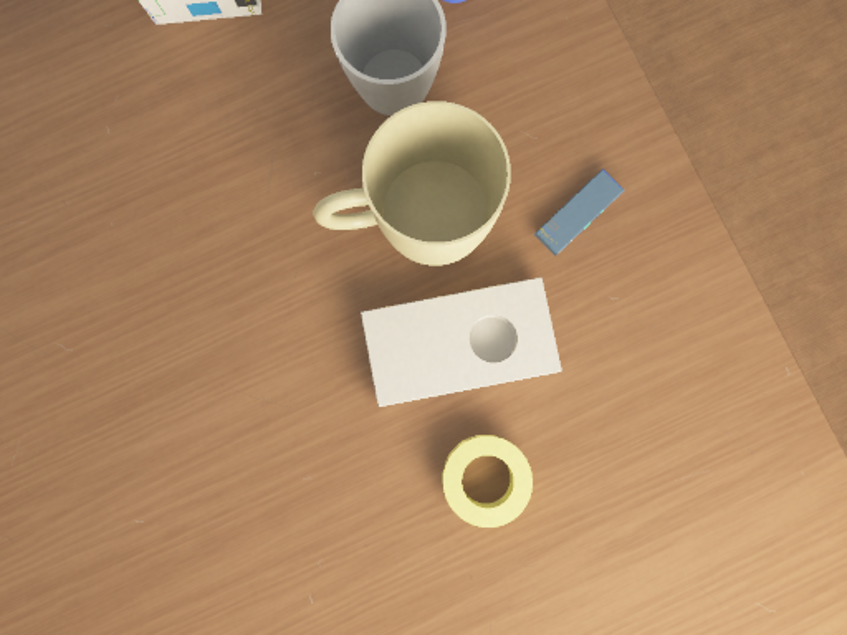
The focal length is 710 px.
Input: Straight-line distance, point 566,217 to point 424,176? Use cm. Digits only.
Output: 9.8
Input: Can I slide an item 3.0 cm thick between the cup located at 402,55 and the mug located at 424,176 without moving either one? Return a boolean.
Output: false
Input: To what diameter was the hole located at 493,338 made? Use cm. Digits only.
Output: 3.0
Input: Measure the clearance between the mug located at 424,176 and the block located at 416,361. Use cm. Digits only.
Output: 2.1
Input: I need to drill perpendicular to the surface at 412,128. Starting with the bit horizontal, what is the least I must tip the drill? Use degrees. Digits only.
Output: 2
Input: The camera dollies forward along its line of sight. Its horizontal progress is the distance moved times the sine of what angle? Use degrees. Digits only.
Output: 6
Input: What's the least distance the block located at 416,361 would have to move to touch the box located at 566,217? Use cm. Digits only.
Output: 2.2
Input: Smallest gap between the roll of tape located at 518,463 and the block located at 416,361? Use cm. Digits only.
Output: 3.0
